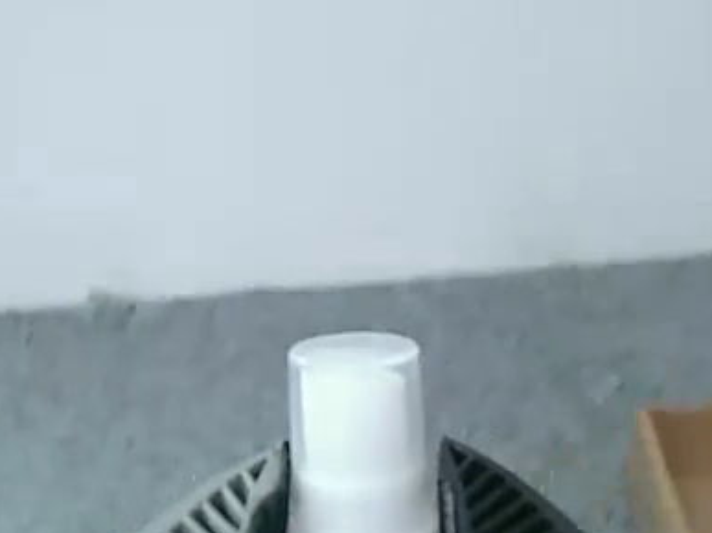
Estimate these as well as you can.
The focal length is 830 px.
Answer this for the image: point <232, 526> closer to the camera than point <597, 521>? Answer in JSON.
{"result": true}
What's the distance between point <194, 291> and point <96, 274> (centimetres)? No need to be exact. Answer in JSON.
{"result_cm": 7}
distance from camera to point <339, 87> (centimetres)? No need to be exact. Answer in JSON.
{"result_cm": 55}
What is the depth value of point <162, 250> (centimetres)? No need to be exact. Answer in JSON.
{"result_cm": 62}
